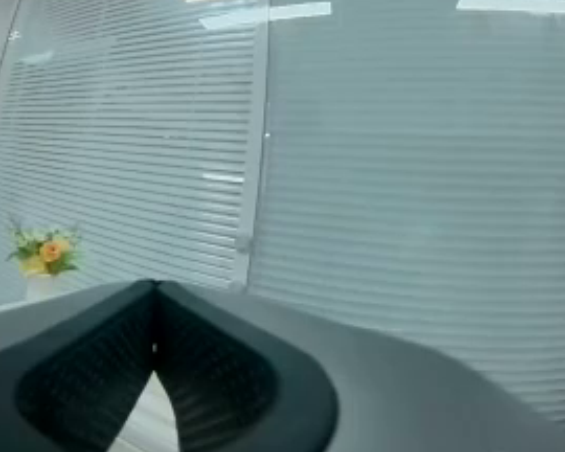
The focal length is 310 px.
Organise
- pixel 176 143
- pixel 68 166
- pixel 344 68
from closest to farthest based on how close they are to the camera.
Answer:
pixel 344 68 → pixel 176 143 → pixel 68 166

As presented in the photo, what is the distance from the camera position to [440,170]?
1.930ft

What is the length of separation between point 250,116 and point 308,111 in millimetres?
119

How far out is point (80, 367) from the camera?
0.070 m

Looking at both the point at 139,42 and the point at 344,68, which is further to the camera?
the point at 139,42

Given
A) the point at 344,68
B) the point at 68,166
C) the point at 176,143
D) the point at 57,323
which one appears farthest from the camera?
the point at 68,166

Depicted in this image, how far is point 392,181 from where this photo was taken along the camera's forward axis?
605 millimetres

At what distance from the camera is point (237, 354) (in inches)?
3.31

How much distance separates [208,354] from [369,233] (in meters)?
0.554

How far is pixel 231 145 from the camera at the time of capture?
2.160 ft

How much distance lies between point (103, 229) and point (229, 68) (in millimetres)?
511

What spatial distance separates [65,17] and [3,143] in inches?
20.52

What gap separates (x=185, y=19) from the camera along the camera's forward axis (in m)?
0.664

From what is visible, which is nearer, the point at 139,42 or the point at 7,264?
the point at 139,42

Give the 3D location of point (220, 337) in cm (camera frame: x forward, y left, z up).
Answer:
(8.7, 1.5, -3.0)

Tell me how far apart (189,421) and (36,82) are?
1134 millimetres

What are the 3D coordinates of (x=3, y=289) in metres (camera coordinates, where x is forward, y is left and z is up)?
(0.798, 0.869, -0.281)

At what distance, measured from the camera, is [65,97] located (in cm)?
73.3

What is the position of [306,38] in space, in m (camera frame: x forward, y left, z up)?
(0.612, -0.074, 0.381)

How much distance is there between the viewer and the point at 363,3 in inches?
23.13

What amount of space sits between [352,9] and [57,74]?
2.889 feet

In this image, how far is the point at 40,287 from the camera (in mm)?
535

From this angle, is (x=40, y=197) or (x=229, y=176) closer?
(x=229, y=176)
